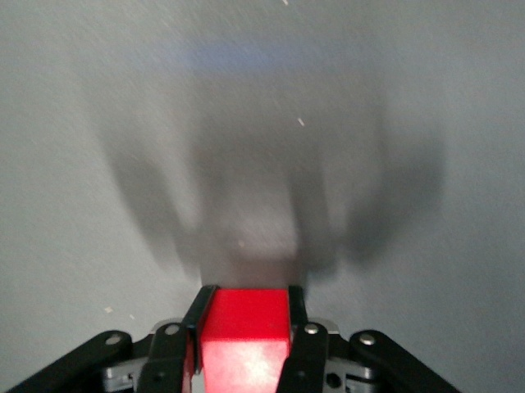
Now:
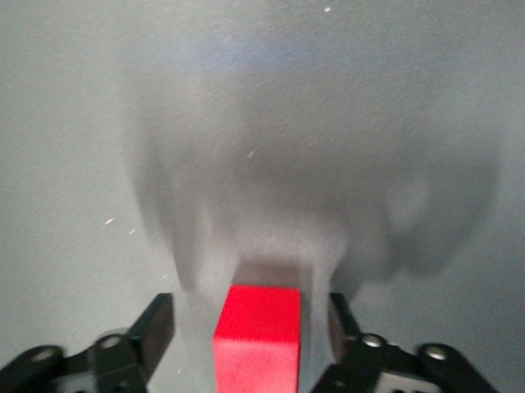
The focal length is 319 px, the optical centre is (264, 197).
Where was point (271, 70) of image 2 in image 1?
[254, 175]
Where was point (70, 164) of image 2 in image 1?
[66, 265]
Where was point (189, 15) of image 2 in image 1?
[174, 133]
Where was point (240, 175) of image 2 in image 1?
[233, 264]
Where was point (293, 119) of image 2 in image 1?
[277, 214]
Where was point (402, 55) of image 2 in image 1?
[370, 158]
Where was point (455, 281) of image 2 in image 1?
[431, 334]
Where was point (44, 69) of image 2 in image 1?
[35, 185]
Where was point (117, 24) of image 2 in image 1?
[105, 143]
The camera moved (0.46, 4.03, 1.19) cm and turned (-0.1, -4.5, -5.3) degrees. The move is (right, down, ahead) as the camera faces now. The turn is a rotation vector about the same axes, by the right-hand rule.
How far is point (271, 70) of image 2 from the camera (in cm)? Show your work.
Same point in image 1: (254, 175)
Lens distortion: small
Without the rotation = (254, 175) rotated by (0.1, 4.5, 5.3) degrees = (281, 175)
Disparity in y = 175 - 70 = 105 px
Pixels from centre = 175 - 197 = -22 px
Depth = (focal length × move down - pixels from centre × move ahead) / disparity = (319 × 4.03 - (-22) × 1.19) / 105 = (1285.57 - (-26.18)) / 105 = 1311.75 / 105 = 12.5 cm
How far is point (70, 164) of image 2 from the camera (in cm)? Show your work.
Same point in image 1: (66, 265)
Lens distortion: small
Without the rotation = (66, 265) rotated by (0.1, 4.5, 5.3) degrees = (94, 245)
Disparity in y = 245 - 164 = 81 px
Pixels from centre = 245 - 197 = 48 px
Depth = (focal length × move down - pixels from centre × move ahead) / disparity = (319 × 4.03 - 48 × 1.19) / 81 = (1285.57 - 57.12) / 81 = 1228.45 / 81 = 15.2 cm
